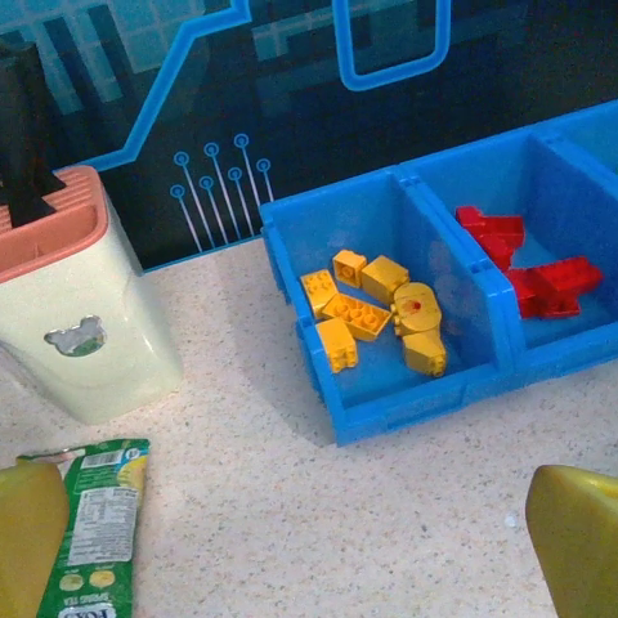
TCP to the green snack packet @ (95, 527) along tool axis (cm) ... 20.7
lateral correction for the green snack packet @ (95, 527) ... left
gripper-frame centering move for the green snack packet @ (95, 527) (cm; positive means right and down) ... (-15.8, 26.7)
